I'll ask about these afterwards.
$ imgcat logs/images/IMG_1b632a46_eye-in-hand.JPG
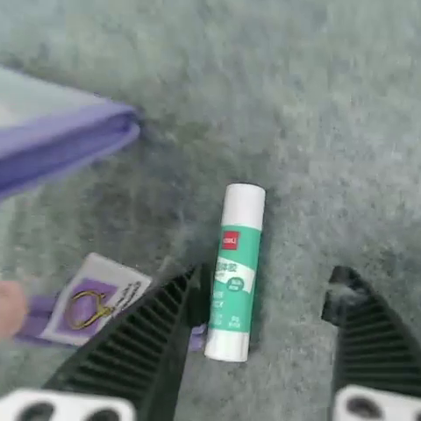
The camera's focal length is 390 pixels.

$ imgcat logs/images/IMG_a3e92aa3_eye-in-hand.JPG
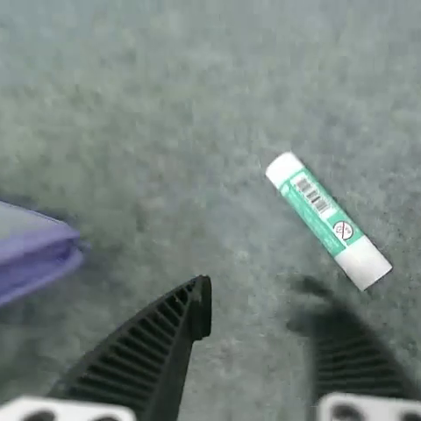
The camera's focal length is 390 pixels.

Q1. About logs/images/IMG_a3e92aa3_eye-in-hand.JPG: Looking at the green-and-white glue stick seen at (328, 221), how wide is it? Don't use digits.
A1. nineteen millimetres

